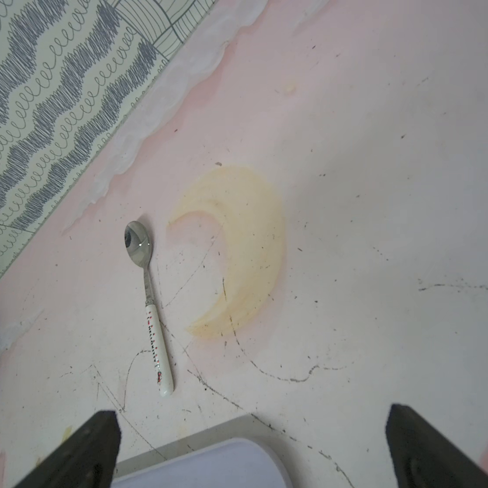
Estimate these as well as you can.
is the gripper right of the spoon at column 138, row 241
Yep
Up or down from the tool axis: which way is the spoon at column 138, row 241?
down
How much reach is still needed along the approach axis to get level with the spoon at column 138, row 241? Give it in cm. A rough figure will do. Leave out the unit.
23
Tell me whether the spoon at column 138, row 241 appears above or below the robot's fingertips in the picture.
Above
